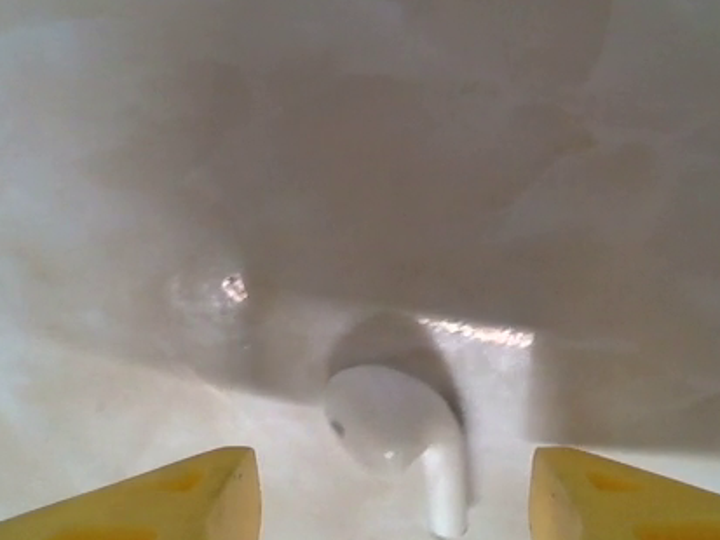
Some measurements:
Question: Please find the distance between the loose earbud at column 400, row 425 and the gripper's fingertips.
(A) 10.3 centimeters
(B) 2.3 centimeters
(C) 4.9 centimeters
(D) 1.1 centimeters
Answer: (D) 1.1 centimeters

